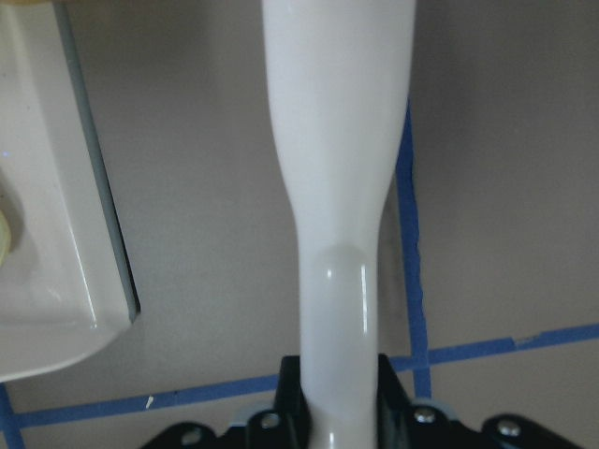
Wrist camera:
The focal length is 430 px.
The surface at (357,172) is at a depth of 0.123 meters.
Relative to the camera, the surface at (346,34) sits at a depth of 0.111 meters.
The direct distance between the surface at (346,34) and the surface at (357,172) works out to 0.036 meters.
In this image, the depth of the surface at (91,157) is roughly 0.214 meters.
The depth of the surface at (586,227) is 0.236 meters.
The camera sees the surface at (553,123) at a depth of 0.222 meters.
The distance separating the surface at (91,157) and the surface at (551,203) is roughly 0.239 meters.
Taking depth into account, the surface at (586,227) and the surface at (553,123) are 0.062 meters apart.
